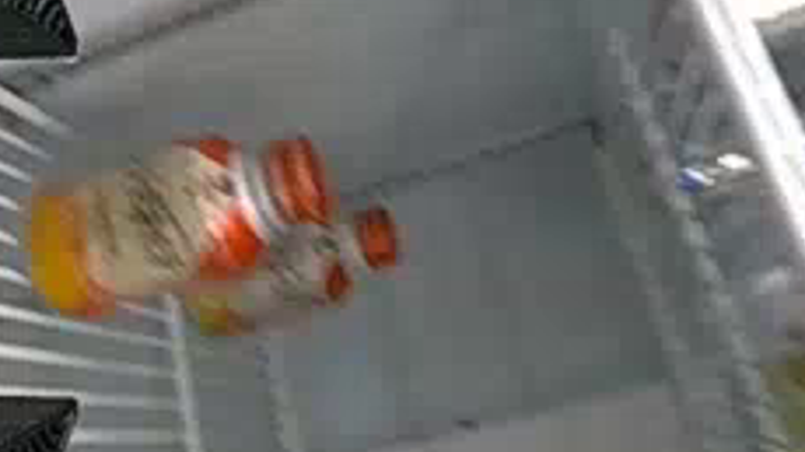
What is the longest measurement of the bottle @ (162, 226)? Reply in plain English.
In real life, the bottle @ (162, 226) is about 127 mm long.

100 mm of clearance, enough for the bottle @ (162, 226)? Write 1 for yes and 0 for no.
1

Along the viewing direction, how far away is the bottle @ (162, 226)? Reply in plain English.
From the viewpoint of this photo, the bottle @ (162, 226) is 306 mm away.

